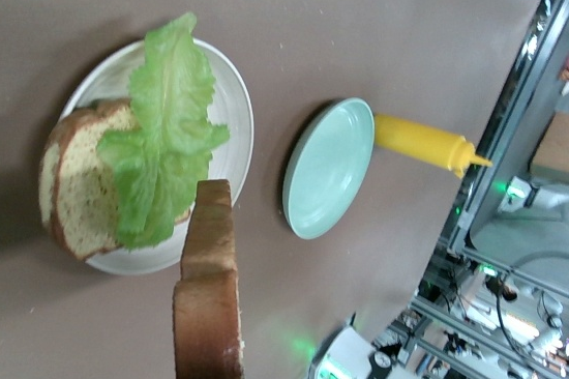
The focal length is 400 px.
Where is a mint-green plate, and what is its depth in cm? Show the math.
Position in the image: (331, 157)
Edges: (297, 234), (358, 98)
Apparent size = √((358 - 297)² + (234 - 98)²) = 149 px
Actual size ≈ 20.0 cm
Distance = focal length × actual size / apparent size = 400 × 20.0 / 149 = 53.7 cm
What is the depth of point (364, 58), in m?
0.545
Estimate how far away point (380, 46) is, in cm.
56.2
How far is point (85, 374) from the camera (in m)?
0.400
